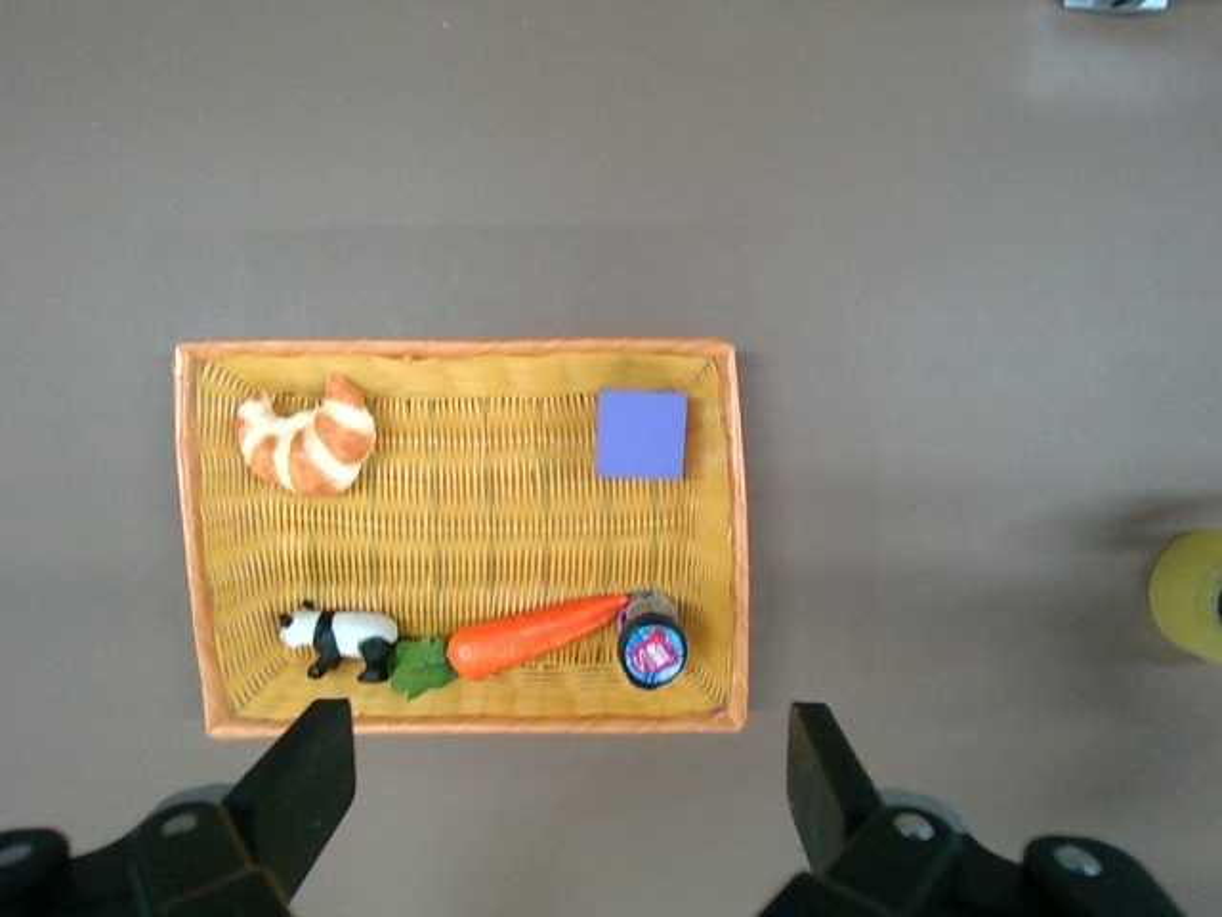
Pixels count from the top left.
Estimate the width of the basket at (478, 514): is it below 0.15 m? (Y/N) N
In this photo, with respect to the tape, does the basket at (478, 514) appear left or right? Left
